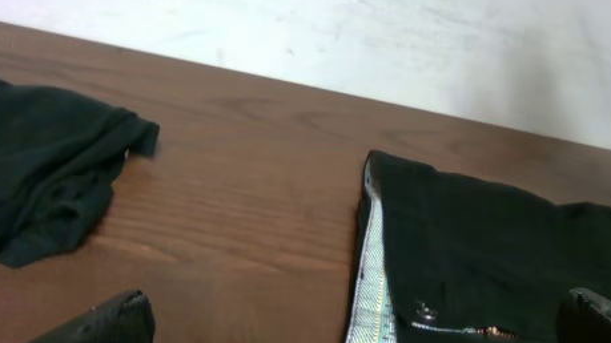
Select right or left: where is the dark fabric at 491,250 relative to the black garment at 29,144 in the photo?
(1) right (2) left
(1)

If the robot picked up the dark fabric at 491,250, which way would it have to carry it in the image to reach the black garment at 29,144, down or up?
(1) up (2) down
(1)

